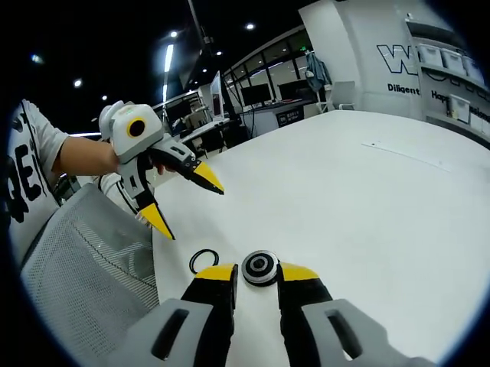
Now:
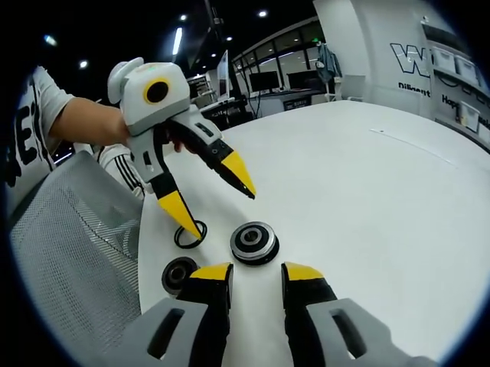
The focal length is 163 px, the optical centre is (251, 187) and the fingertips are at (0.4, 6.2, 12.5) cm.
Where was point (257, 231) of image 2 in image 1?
[264, 259]
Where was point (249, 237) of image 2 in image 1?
[258, 264]
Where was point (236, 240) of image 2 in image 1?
[247, 266]
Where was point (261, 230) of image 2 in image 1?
[267, 258]
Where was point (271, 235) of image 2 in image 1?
[275, 260]
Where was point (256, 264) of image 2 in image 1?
[263, 285]
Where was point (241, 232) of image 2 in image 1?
[250, 259]
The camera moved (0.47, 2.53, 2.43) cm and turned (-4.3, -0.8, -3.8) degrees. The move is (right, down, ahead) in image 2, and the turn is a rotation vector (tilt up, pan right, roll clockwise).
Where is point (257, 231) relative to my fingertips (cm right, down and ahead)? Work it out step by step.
Same point in image 1: (264, 259)
Lens distortion: too large to triangulate
Depth ≈ 14.4 cm
Right of the camera = (x − centre x) × depth / focal length = (257 − 251) × 14.4 / 163 = 0.5 cm
Down from the camera = (y − centre y) × depth / focal length = (231 − 187) × 14.4 / 163 = 3.9 cm
From the fingertips = (right, down, depth) − fingertips = (0.5, 3.9, 14.4) − (0.4, 6.2, 12.5) = (0.1, -2.3, 1.9) cm
Would the fingertips close on that exact spot? no
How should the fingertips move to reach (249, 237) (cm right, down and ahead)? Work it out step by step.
Same point in image 1: (258, 264)
Lens distortion: too large to triangulate
Depth ≈ 14.3 cm
Right of the camera = (x − centre x) × depth / focal length = (249 − 251) × 14.3 / 163 = -0.2 cm
Down from the camera = (y − centre y) × depth / focal length = (237 − 187) × 14.3 / 163 = 4.4 cm
From the fingertips = (right, down, depth) − fingertips = (-0.2, 4.4, 14.3) − (0.4, 6.2, 12.5) = (-0.6, -1.8, 1.8) cm
Would the fingertips close on that exact spot? no
